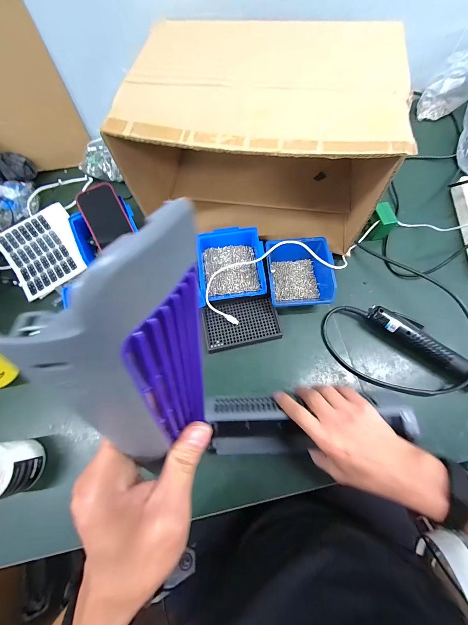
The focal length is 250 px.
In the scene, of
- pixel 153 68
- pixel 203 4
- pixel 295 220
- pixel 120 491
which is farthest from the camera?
pixel 203 4

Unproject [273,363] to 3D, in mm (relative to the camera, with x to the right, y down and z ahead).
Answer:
(71, 89, 438)

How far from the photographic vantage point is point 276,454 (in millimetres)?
373

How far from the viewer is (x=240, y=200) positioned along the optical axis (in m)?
0.595

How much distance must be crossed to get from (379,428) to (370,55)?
0.508 m

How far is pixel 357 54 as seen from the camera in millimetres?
363

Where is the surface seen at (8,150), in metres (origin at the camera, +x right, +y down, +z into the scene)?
(-0.523, -0.375, 0.580)

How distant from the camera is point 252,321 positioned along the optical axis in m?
0.462

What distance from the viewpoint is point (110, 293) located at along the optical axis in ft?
0.215

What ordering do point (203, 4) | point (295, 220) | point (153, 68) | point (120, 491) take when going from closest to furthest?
point (120, 491)
point (153, 68)
point (295, 220)
point (203, 4)

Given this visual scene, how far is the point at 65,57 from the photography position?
0.674m

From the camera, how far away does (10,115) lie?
562 mm

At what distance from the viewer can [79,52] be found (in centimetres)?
67.7

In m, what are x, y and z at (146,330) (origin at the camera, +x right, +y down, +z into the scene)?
(-0.031, 0.006, 0.089)

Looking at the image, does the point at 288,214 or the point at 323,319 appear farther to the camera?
the point at 288,214

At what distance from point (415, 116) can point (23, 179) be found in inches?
39.96

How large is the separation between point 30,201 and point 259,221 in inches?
21.29

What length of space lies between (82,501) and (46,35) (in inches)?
40.19

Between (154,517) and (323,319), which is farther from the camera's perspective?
(323,319)

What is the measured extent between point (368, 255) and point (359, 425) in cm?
35.2

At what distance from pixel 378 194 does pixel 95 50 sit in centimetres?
86.9

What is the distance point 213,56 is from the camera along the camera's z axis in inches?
15.62

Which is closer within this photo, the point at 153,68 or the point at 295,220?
the point at 153,68
